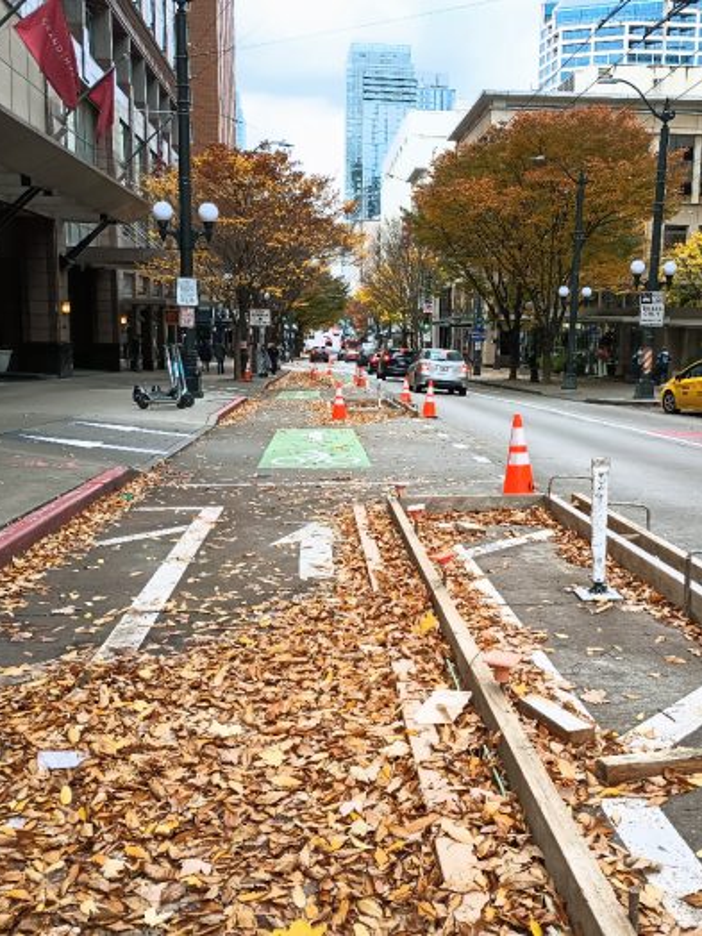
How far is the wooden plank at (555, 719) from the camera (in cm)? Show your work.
Opposite edges: (519, 698), (592, 740)
True size: about 36.7 cm
Apparent size = sqrt((592 - 519)^2 + (740 - 698)^2) = 84 px
Focal length: about 990 px
Depth = focal length * true size / apparent size = 990 * 36.7 / 84 = 432.5 cm
